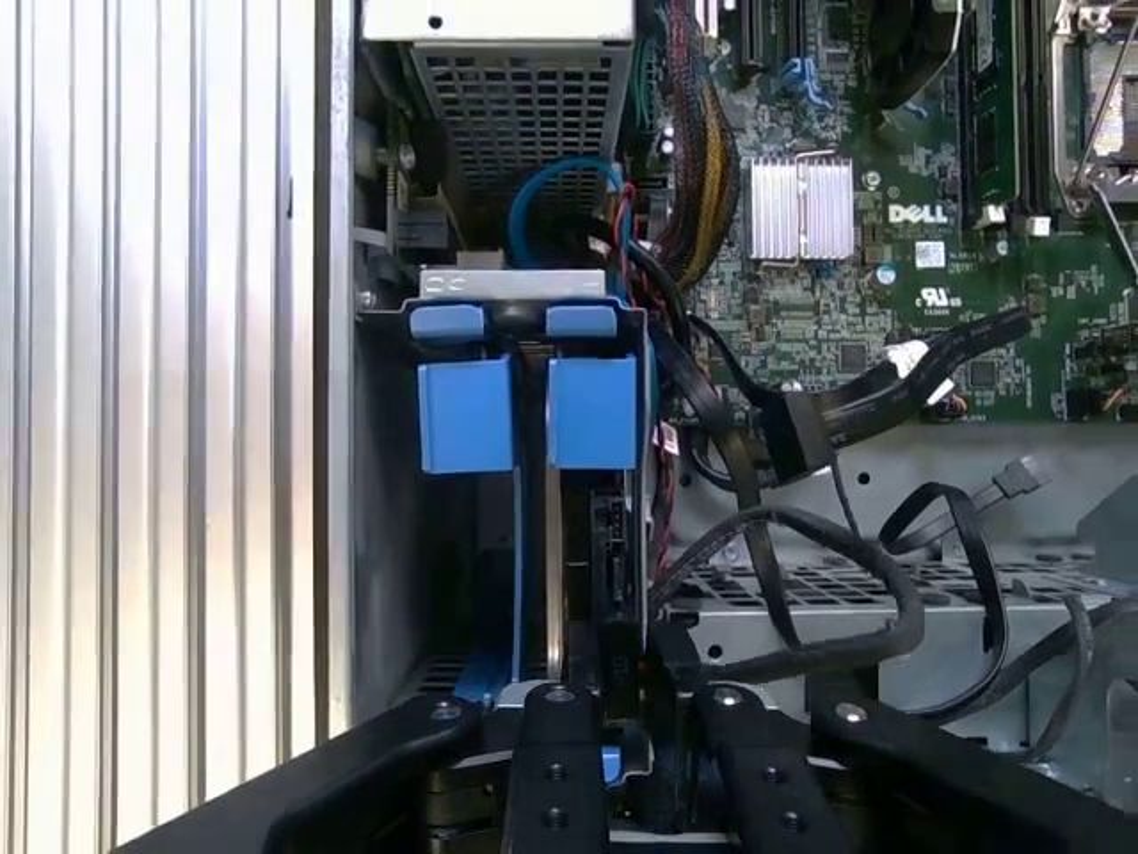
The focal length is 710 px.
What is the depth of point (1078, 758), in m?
0.200
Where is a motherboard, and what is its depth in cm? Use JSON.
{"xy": [953, 244], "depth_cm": 30.5}
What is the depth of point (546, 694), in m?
0.116
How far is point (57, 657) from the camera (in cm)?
31.3
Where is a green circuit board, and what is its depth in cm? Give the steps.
Location: (811, 324)
Edge pixels: (746, 366), (959, 162)
Span in pixels = sqrt((959 - 746)^2 + (366 - 162)^2) = 295 px
Real span ≈ 13.1 cm
Depth = focal length * real span / span in pixels = 710 * 13.1 / 295 = 31.5 cm
